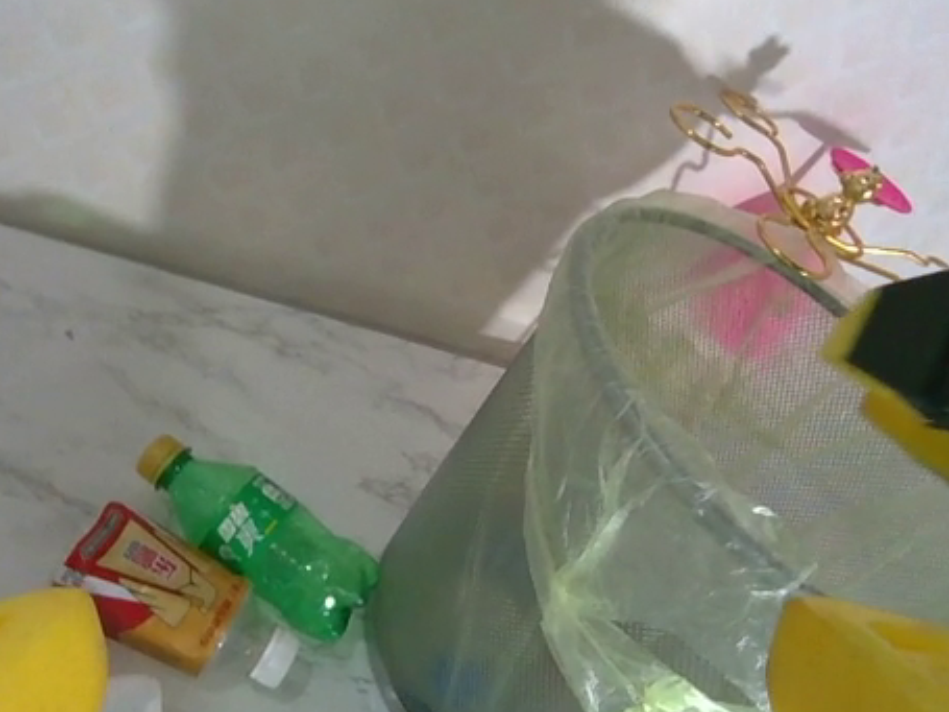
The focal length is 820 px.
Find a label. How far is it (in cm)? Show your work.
Location: (165, 598)
Edges: (76, 546), (224, 635)
Size in pixels = √((224 - 76)² + (635 - 546)²) = 173 px
True size ≈ 8.9 cm
Depth = focal length · true size / size in pixels = 820 · 8.9 / 173 = 42.2 cm
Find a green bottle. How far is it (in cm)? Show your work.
Location: (234, 514)
Edges: (145, 453), (353, 607)
Size in pixels = √((353 - 145)² + (607 - 453)²) = 259 px
True size ≈ 15.5 cm
Depth = focal length · true size / size in pixels = 820 · 15.5 / 259 = 49.1 cm
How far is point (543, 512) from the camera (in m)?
0.348
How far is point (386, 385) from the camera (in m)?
0.684
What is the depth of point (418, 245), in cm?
68.9
